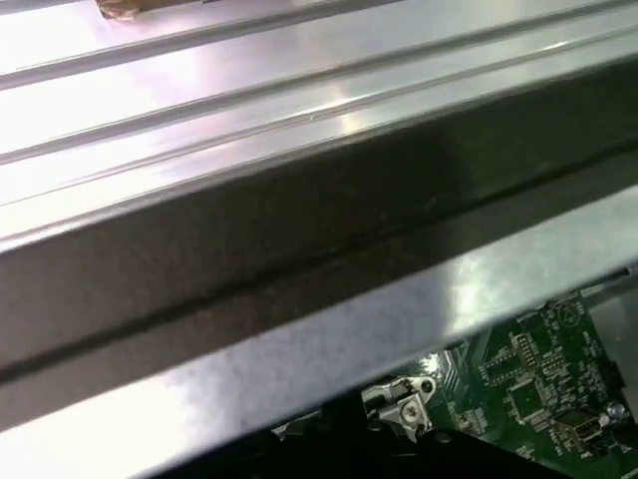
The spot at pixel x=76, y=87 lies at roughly 7.3 in from the camera.
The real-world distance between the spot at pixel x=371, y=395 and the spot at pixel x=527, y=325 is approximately 3.4 in.
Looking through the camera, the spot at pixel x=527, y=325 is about 7.7 in away.
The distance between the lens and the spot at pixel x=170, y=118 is 7.4 in.
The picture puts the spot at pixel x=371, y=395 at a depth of 6.9 in.
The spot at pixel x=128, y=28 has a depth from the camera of 7.6 in.
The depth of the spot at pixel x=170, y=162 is 7.1 in.
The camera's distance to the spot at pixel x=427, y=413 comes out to 7.0 in.
